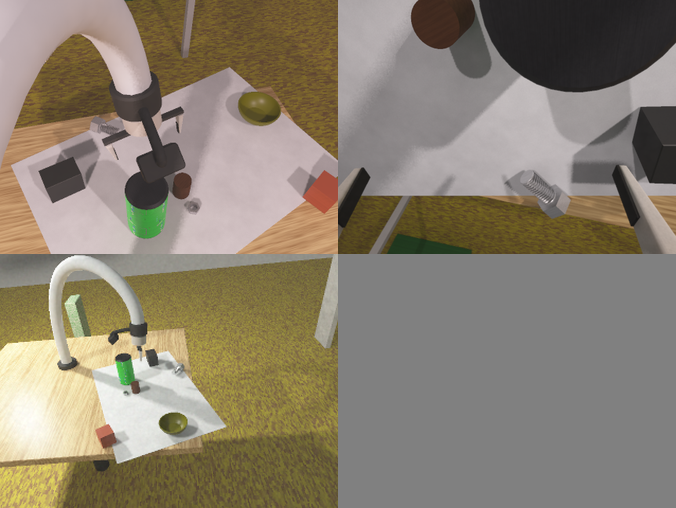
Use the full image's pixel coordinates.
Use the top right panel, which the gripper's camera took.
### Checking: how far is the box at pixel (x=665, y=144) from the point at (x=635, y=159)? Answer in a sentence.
The distance from the box at pixel (x=665, y=144) to the point at (x=635, y=159) is 3.3 inches.

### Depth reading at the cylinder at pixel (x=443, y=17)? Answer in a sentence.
The distance between the lens and the cylinder at pixel (x=443, y=17) is 6.1 inches.

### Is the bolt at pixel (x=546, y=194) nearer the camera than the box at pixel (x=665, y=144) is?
No.

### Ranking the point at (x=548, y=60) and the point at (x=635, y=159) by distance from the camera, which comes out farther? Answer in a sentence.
Of the point at (x=548, y=60) and the point at (x=635, y=159), the more distant from the viewpoint is the point at (x=635, y=159).

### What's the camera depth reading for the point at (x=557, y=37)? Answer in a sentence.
The range from the camera to the point at (x=557, y=37) is 3.0 inches.

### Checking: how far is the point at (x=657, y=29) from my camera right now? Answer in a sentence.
Along the camera's viewing axis, the point at (x=657, y=29) is 2.8 inches out.

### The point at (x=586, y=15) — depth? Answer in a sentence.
The z-distance from the camera to the point at (x=586, y=15) is 2.8 inches.

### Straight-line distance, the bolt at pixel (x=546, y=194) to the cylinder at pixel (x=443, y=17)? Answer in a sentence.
The bolt at pixel (x=546, y=194) and the cylinder at pixel (x=443, y=17) are 8.2 inches apart.

